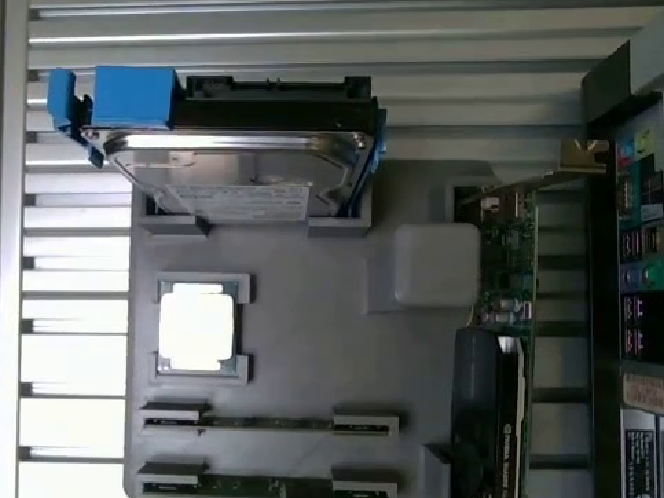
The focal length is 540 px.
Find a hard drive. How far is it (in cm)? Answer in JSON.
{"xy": [220, 149], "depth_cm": 18.6}
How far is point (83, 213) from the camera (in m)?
0.342
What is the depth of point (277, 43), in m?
0.341
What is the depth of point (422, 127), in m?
0.333
